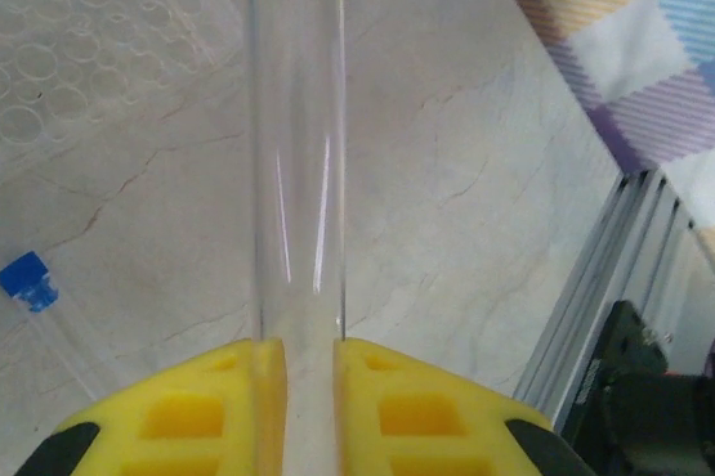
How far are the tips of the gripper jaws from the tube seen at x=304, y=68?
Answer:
23.7 cm
